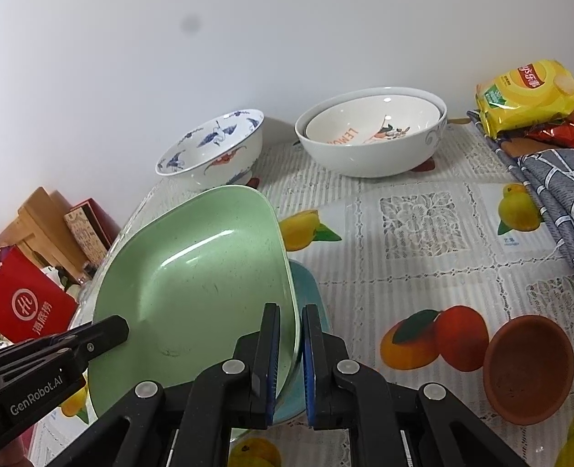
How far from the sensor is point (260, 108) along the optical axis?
44.3cm

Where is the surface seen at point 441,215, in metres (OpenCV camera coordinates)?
(0.152, -0.019, 0.248)

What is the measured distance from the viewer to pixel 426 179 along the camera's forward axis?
29.4cm

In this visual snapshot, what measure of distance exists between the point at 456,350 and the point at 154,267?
0.223 metres

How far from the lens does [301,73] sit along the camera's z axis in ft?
1.285

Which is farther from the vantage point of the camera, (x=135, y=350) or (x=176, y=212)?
(x=176, y=212)

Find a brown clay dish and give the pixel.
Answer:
(529, 368)

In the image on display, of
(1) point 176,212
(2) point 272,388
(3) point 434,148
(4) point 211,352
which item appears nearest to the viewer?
(2) point 272,388

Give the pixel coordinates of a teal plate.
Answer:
[308, 295]

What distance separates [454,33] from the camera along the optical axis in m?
0.288

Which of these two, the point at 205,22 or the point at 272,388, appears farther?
the point at 205,22

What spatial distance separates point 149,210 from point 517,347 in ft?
1.778

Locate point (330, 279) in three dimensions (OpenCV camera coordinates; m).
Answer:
(0.038, 0.041, 0.243)

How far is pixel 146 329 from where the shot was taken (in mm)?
157

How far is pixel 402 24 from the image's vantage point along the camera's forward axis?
30.5 centimetres

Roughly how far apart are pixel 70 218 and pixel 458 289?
93.0cm

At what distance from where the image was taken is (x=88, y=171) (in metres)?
0.599

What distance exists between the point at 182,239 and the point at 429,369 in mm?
192

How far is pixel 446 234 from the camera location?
23.3cm
